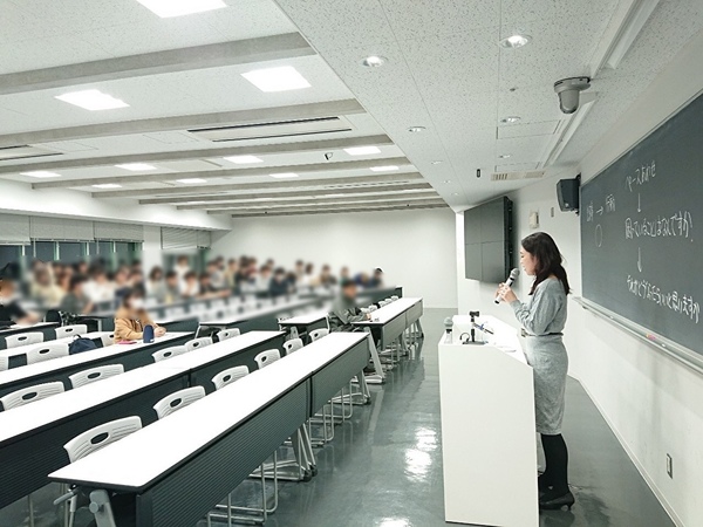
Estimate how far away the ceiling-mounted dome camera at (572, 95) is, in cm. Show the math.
Edge pixels: (572, 77), (572, 113)
Physical span: about 22.1 cm
Apparent span = 113 - 77 = 36 px
Focal length: about 490 px
Distance from the camera = focal length * physical span / apparent span = 490 * 22.1 / 36 = 300.8 cm
